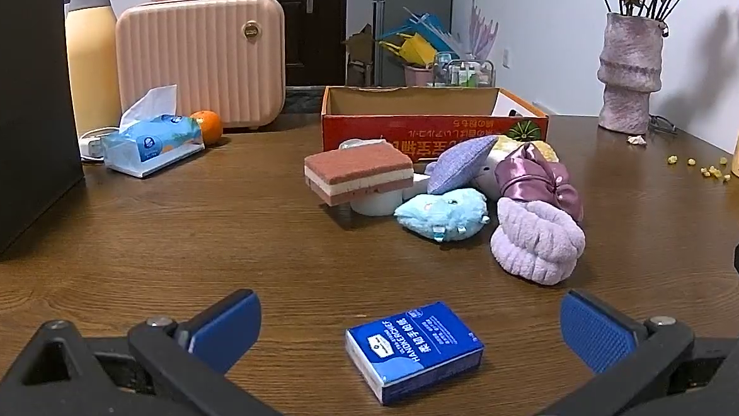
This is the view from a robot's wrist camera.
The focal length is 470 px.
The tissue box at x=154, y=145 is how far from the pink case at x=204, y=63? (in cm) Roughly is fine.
21cm
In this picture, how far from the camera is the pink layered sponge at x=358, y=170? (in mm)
472mm
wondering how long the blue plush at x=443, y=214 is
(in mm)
90mm
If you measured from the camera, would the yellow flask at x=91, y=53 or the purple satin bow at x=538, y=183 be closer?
the purple satin bow
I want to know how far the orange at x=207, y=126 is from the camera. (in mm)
705mm
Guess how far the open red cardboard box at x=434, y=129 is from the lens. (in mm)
656mm
